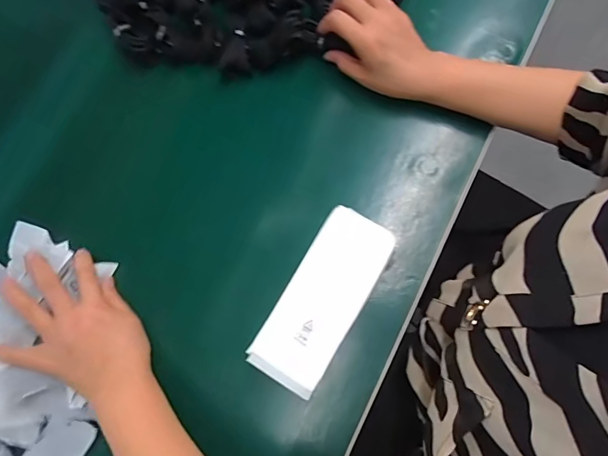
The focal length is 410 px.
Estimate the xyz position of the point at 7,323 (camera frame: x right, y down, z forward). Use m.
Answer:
(-0.278, 0.090, 0.396)

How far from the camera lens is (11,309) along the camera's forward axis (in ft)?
1.322

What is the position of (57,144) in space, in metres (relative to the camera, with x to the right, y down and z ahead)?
(-0.408, -0.138, 0.697)

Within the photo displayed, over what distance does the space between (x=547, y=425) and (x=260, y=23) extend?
1.561 feet

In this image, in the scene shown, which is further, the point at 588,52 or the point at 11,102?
the point at 588,52

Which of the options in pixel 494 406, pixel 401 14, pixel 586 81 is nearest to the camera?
pixel 494 406

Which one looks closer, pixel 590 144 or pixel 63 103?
pixel 590 144

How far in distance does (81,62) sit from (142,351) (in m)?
0.511

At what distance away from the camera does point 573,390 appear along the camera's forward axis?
0.666ft

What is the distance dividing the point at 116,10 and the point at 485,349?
0.556 m

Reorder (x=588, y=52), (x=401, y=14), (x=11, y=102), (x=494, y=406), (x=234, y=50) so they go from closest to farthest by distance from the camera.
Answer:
(x=494, y=406), (x=401, y=14), (x=234, y=50), (x=11, y=102), (x=588, y=52)

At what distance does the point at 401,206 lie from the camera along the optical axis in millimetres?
438

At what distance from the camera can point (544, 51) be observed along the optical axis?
1594 millimetres

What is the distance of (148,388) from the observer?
380 mm

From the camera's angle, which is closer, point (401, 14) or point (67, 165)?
point (401, 14)

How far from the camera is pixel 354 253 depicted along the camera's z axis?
0.428 metres

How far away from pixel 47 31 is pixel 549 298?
756mm

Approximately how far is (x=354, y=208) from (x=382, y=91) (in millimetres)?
135

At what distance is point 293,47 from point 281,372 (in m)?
0.359

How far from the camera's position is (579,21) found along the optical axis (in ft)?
4.902

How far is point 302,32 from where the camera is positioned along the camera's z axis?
45.9cm

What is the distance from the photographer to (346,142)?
0.450 metres

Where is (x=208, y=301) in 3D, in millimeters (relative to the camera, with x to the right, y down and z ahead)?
(-104, 81, 452)
